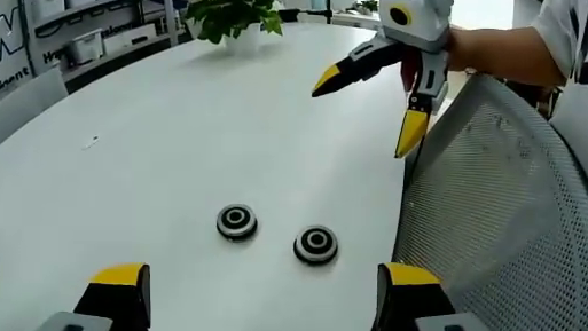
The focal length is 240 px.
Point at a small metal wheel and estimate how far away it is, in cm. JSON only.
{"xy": [236, 218], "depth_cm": 25.7}
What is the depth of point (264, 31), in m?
1.350
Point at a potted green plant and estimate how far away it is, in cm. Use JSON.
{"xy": [234, 12], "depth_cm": 74.0}
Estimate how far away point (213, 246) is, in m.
0.246
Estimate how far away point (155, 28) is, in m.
2.254
